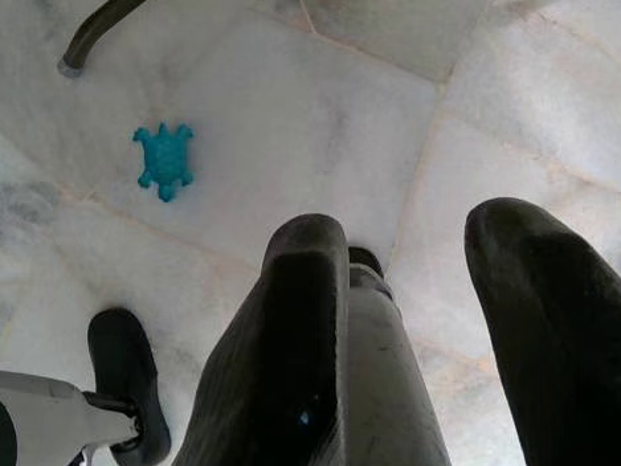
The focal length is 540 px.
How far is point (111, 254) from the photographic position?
2.190 feet

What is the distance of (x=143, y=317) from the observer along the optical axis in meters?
0.662

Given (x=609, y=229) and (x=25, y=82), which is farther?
(x=25, y=82)

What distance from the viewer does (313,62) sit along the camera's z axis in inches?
25.20

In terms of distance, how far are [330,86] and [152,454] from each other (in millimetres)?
482

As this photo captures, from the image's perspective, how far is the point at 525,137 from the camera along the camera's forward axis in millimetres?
610

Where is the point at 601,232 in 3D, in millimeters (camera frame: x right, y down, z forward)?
(342, -1, 603)

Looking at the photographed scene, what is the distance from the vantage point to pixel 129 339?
0.645 metres

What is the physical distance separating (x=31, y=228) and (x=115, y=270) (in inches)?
4.74

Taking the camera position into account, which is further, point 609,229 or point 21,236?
point 21,236

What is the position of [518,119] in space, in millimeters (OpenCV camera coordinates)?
(244, -133, 611)

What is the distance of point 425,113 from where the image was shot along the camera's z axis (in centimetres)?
62.3

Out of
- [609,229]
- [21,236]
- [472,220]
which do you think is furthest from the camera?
[21,236]

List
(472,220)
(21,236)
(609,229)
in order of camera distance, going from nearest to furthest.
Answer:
(472,220) → (609,229) → (21,236)

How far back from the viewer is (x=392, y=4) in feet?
2.066

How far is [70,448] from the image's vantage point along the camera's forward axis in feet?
1.505

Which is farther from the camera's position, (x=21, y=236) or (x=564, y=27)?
(x=21, y=236)

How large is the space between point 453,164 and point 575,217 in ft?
0.511

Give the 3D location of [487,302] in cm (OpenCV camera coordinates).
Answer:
(3.0, 1.2, 8.9)

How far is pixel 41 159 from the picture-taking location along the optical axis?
68.2 centimetres

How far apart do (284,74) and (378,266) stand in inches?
10.01

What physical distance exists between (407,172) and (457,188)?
62 millimetres

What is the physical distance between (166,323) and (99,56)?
1.101 feet
